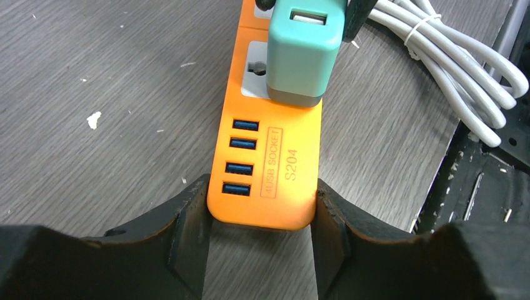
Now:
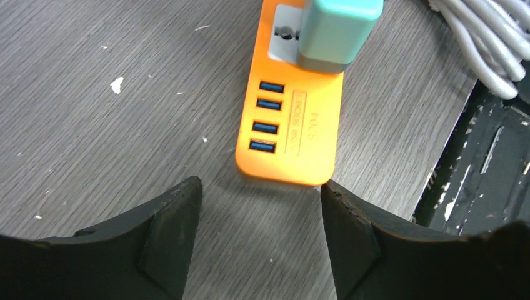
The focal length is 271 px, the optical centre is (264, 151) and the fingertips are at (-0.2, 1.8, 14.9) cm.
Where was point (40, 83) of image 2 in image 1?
[9, 115]
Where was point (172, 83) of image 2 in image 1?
[153, 120]
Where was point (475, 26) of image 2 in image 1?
[455, 74]
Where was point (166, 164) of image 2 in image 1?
[141, 206]
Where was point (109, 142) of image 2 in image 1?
[80, 181]
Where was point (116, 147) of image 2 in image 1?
[87, 186]
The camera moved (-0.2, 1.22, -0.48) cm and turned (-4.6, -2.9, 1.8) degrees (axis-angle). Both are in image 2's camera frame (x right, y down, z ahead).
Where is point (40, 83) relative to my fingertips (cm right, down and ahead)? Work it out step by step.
In image 1: (9, 115)
Lens distortion: small
With the camera's turn undone = (9, 115) rotated by (4.6, 2.9, -1.8) degrees = (30, 102)
Disparity in y = 102 - 83 = 19 px
Pixels from centre = 102 - 151 = -49 px
Depth = (focal length * move down - pixels from centre * move ahead) / disparity = (271 * 1.22 - (-49) * (-0.48)) / 19 = (330.62 - 23.52) / 19 = 307.1 / 19 = 16.2 cm
Right of the camera ≈ -13.6 cm
Down from the camera ≈ -4.2 cm
Offset = (right, down, depth) - fingertips = (-13.6, -4.2, 16.2) - (-0.2, 1.8, 14.9) = (-13.4, -6.0, 1.3) cm
Between the fingers? no
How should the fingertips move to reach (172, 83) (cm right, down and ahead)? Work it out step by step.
In image 1: (153, 120)
Lens distortion: small
With the camera's turn undone = (153, 120) rotated by (4.6, 2.9, -1.8) degrees = (166, 102)
Disparity in y = 102 - 83 = 19 px
Pixels from centre = 102 - 151 = -49 px
Depth = (focal length * move down - pixels from centre * move ahead) / disparity = (271 * 1.22 - (-49) * (-0.48)) / 19 = (330.62 - 23.52) / 19 = 307.1 / 19 = 16.2 cm
Right of the camera = (x - centre x) * depth / focal length = (172 - 264) * 16.2 / 271 = -5.5 cm
Down from the camera = (y - centre y) * depth / focal length = (83 - 151) * 16.2 / 271 = -4.1 cm
Offset = (right, down, depth) - fingertips = (-5.5, -4.1, 16.2) - (-0.2, 1.8, 14.9) = (-5.3, -5.9, 1.3) cm
Between the fingers? no
